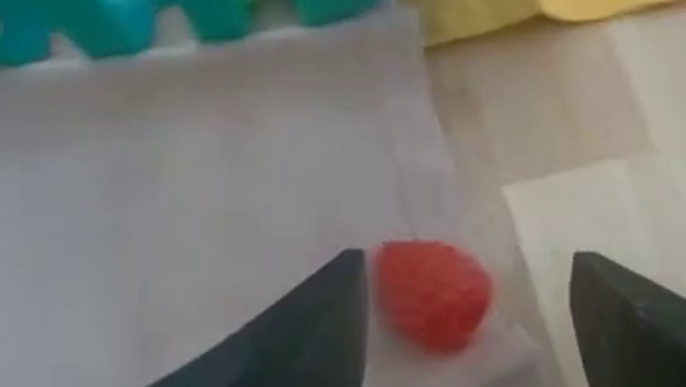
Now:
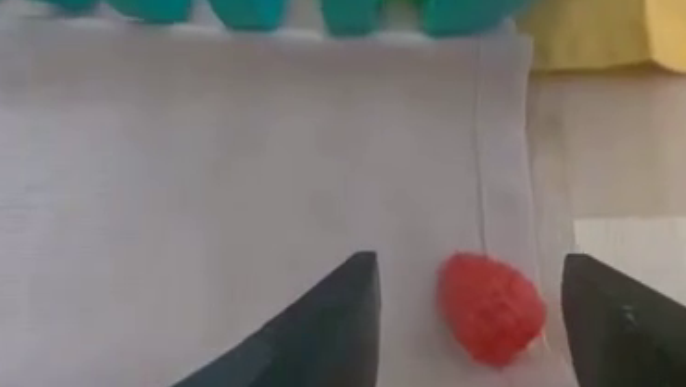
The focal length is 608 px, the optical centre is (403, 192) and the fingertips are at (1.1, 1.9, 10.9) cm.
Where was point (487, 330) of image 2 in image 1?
[433, 315]
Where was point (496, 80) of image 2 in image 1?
[390, 62]
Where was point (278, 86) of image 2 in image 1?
[155, 107]
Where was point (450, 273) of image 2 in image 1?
[382, 263]
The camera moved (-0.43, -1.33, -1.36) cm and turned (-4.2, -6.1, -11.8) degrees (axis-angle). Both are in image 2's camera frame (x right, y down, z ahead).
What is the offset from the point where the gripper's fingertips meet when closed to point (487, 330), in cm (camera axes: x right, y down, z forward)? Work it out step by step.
Same point in image 1: (433, 315)
Lens distortion: small
Corrected for the turn = (433, 315) rotated by (4.2, 6.1, 11.8) degrees = (476, 280)
Shift in y = 280 - 330 = -50 px
Pixels from centre = 280 - 192 = 88 px
Depth = (focal length * move down - pixels from centre * move ahead) / shift = (608 * (-1.33) - 88 * (-1.36)) / (-50) = (-808.64 - (-119.68)) / (-50) = -688.96 / (-50) = 13.8 cm
Right of the camera = (x - centre x) * depth / focal length = (487 - 403) * 13.8 / 608 = 1.9 cm
Down from the camera = (y - centre y) * depth / focal length = (330 - 192) * 13.8 / 608 = 3.1 cm
From the fingertips = (right, down, depth) - fingertips = (1.9, 3.1, 13.8) - (1.1, 1.9, 10.9) = (0.8, 1.2, 2.9) cm
Between the fingers? no
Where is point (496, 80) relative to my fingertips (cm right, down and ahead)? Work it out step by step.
Same point in image 1: (390, 62)
Lens distortion: small
Corrected for the turn = (390, 62) rotated by (4.2, 6.1, 11.8) degrees = (487, 21)
Shift in y = 21 - 80 = -59 px
Pixels from centre = 21 - 192 = -171 px
Depth = (focal length * move down - pixels from centre * move ahead) / shift = (608 * (-1.33) - (-171) * (-1.36)) / (-59) = (-808.64 - 232.56) / (-59) = -1041.2 / (-59) = 17.6 cm
Right of the camera = (x - centre x) * depth / focal length = (496 - 403) * 17.6 / 608 = 2.7 cm
Down from the camera = (y - centre y) * depth / focal length = (80 - 192) * 17.6 / 608 = -3.2 cm
From the fingertips = (right, down, depth) - fingertips = (2.7, -3.2, 17.6) - (1.1, 1.9, 10.9) = (1.6, -5.1, 6.7) cm
Between the fingers? no
